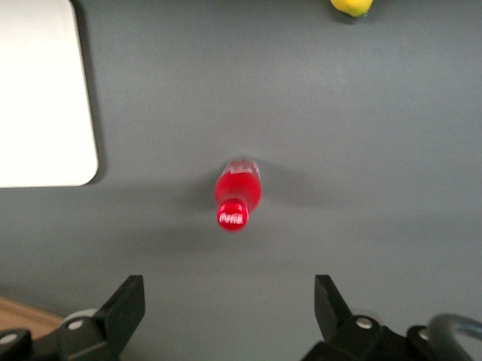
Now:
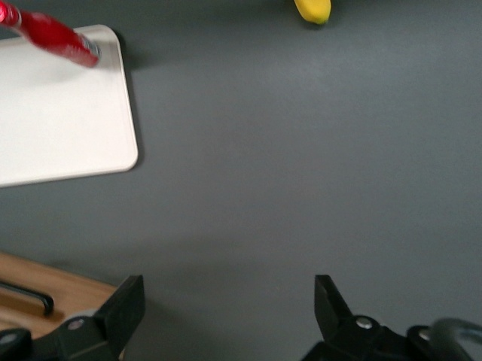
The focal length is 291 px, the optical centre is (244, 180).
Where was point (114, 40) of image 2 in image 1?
[68, 9]
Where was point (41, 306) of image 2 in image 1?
out of view
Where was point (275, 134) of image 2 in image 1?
[278, 157]
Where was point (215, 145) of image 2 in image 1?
[199, 164]
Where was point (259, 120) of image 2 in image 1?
[259, 137]
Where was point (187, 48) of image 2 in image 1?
[170, 30]
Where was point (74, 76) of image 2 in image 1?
[12, 53]
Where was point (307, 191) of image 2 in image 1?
[310, 230]
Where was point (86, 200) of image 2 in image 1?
[31, 216]
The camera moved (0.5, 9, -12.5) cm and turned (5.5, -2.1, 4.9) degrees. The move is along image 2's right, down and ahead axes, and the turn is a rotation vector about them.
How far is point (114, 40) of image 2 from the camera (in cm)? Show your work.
In image 1: (68, 9)
Lens distortion: small
With the camera's turn undone = (68, 9) rotated by (-5.5, 2.1, -4.9) degrees = (78, 62)
Parallax in x = 78 − 114 = -36 px
Pixels from centre = 78 − 244 = -166 px
Depth = (focal length × move right − pixels from centre × move ahead) ÷ parallax = (291 × 0.5 − (-166) × (-12.5)) ÷ (-36) = (145.5 − 2075) ÷ (-36) = -1929.5 ÷ (-36) = 53.6 cm
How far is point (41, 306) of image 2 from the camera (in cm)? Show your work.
In image 1: out of view, so can't triangulate
Estimated depth ≈ 54.7 cm
